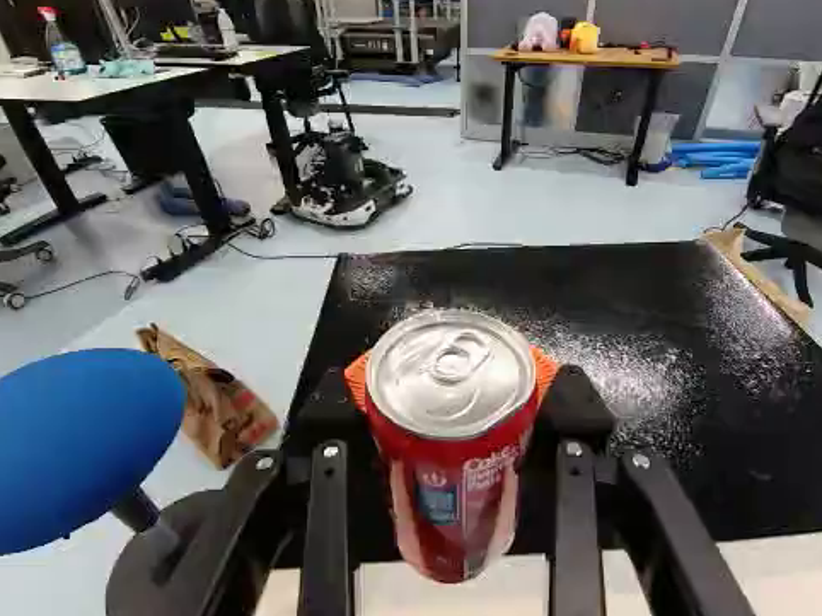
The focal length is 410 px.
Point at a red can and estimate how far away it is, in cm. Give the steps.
Location: (466, 478)
Endpoints: (379, 446), (526, 446)
Span in pixels = 526 - 379 = 147 px
True span: about 4.8 cm
Distance = focal length * true span / span in pixels = 410 * 4.8 / 147 = 13.4 cm
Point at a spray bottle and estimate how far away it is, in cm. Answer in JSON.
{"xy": [62, 46], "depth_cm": 149.9}
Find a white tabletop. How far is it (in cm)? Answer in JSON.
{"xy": [16, 86], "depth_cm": 152.2}
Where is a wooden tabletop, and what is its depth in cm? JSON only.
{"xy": [592, 60], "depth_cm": 227.0}
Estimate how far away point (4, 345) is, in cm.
151.1
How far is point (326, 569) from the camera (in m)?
0.093
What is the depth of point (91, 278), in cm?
184.7
